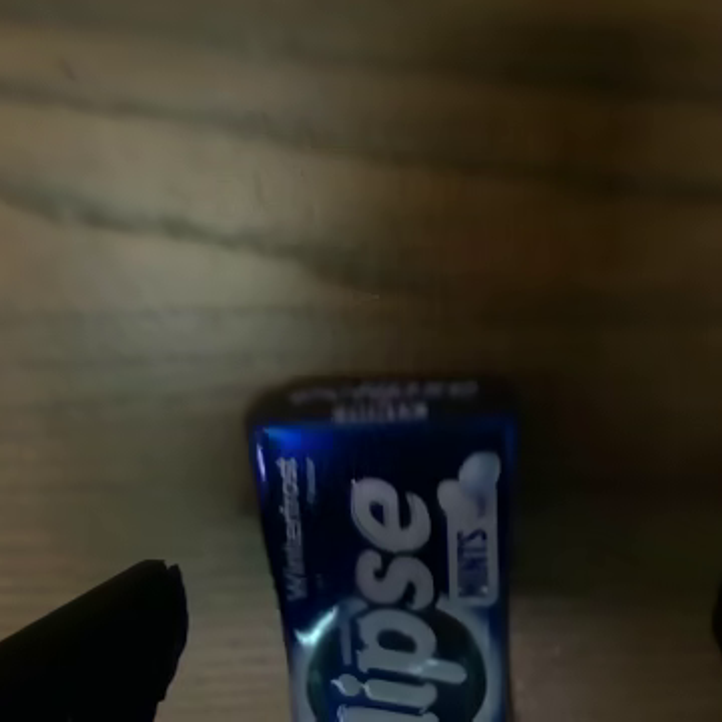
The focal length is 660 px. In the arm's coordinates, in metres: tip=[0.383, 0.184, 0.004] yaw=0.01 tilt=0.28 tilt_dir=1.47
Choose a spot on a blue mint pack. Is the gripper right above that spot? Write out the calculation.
Blue mint pack: at (390, 542)
Where the gripper would land: (459, 568)
Gap right in the picture ≈ -0.010 m
Gap up in the picture ≈ 0.009 m
Picture right, in the arm's axes = (cos(yaw), sin(yaw)) = (cos(0.01), sin(0.01)) = (1.000, 0.010)
Picture up, in the arm's axes = (-sin(yaw), cos(yaw)) = (-0.010, 1.000)
Move = gap right × picture right + gap up × picture up = -0.010 × (1.000, 0.010) + 0.009 × (-0.010, 1.000) = (-0.010, 0.009) m
Target = tip + move = (0.383, 0.184) + (-0.010, 0.009) = (0.373, 0.193) m
Length of the move = √((-0.010)² + 0.009²) = 0.013 m
Lined up (within 0.02 m)? 0.013 < 0.02, so yes
